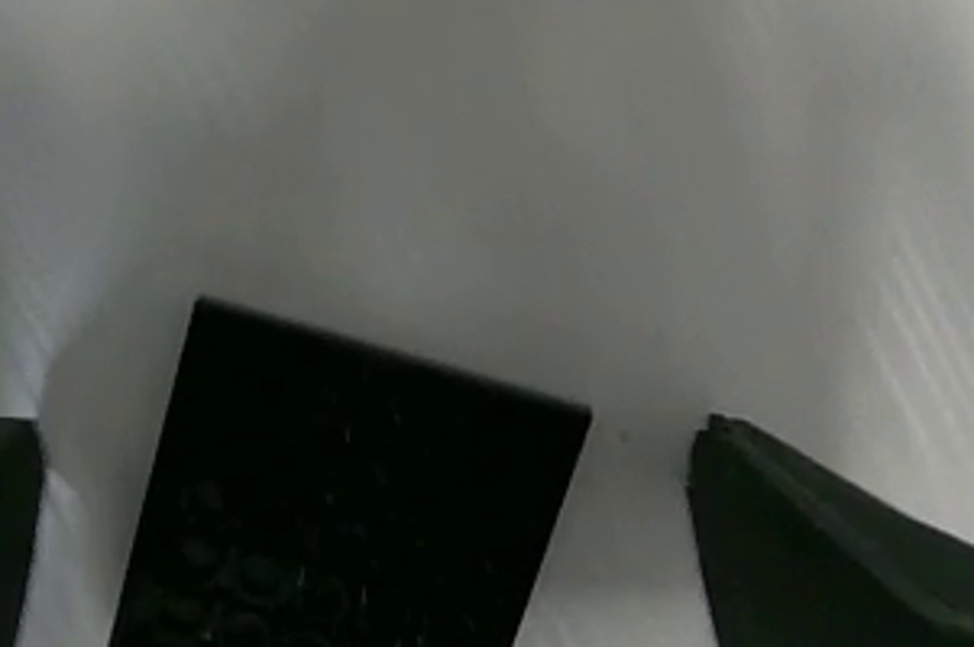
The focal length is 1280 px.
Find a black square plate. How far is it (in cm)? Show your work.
Position in the image: (351, 499)
Opposite edges: (153, 474), (532, 583)
Size in the image = √((532 - 153)² + (583 - 474)²) = 394 px
Actual size ≈ 4.8 cm
Depth = focal length × actual size / size in the image = 1280 × 4.8 / 394 = 15.6 cm
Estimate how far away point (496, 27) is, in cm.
14.1
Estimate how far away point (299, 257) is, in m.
0.148
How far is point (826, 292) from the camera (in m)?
0.147
